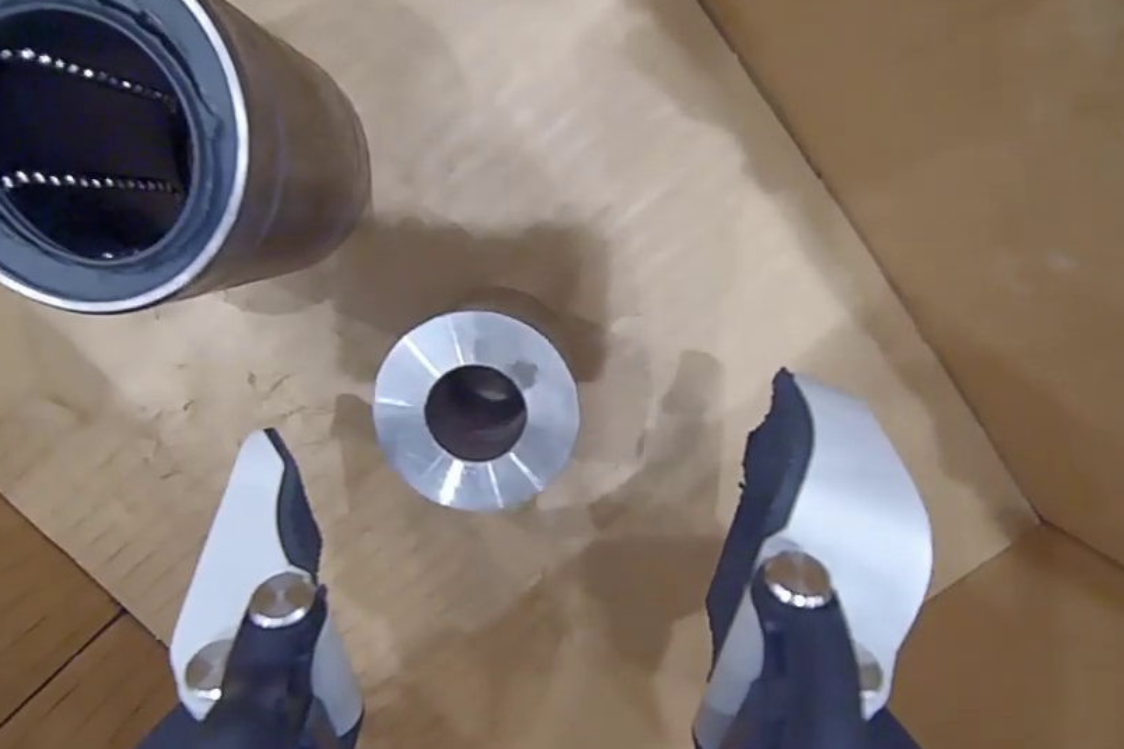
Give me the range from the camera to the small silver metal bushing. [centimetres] Approximately 13.0 cm.
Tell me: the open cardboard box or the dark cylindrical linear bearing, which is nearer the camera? The dark cylindrical linear bearing.
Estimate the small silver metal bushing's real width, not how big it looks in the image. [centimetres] Approximately 3.7 cm.
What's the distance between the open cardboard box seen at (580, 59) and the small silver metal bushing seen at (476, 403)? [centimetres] Approximately 8.3 cm.
